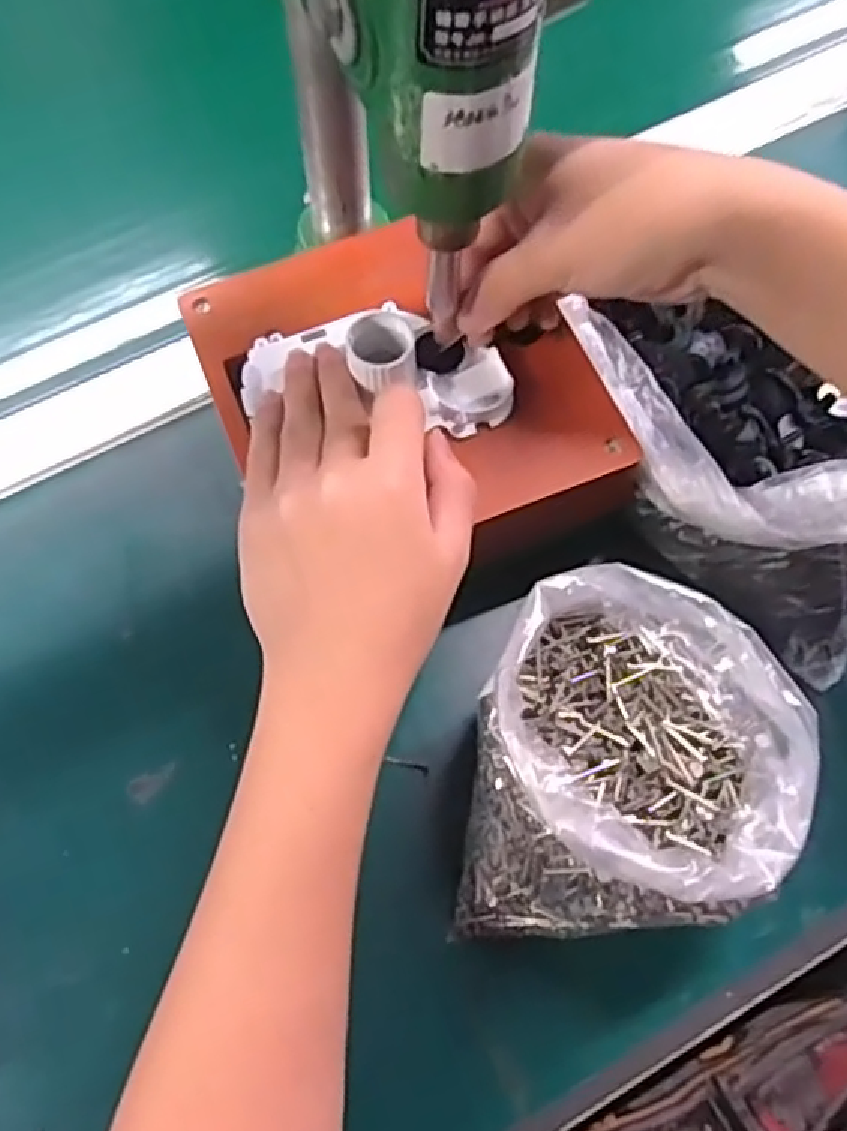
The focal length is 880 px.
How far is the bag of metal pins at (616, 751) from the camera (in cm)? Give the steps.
Edge pixels: (618, 562), (618, 931)
Real span ≈ 13.7 cm
Span in the image = 931 - 562 = 369 px
Distance from the camera = focal length * real span / span in the image = 880 * 13.7 / 369 = 32.7 cm
